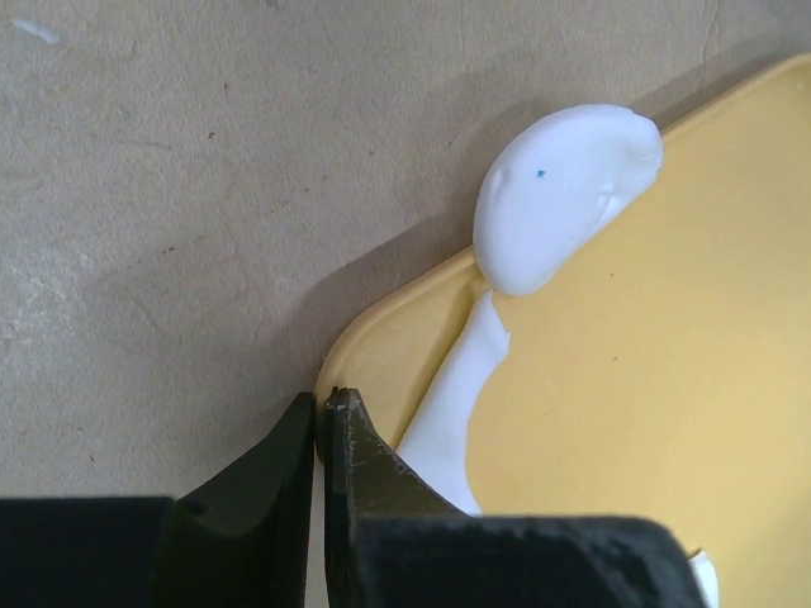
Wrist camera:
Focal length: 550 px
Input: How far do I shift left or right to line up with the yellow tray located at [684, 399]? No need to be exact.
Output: right: 13 cm
